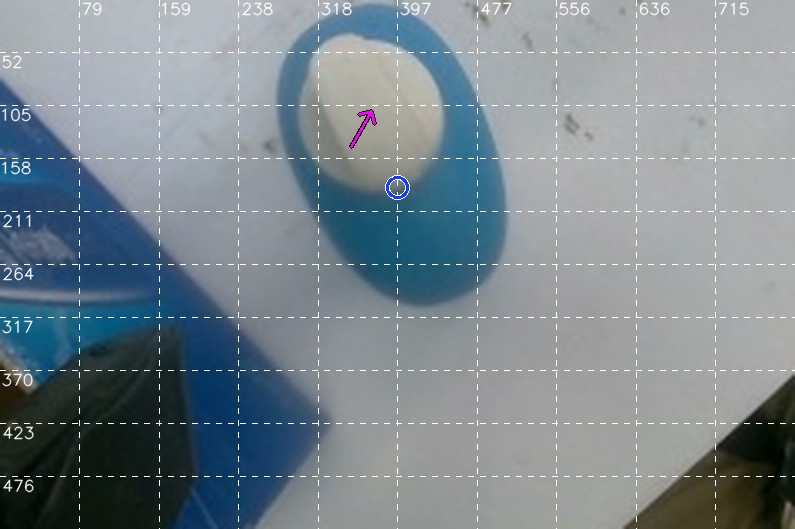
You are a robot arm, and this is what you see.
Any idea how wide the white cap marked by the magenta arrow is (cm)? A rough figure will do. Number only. 3
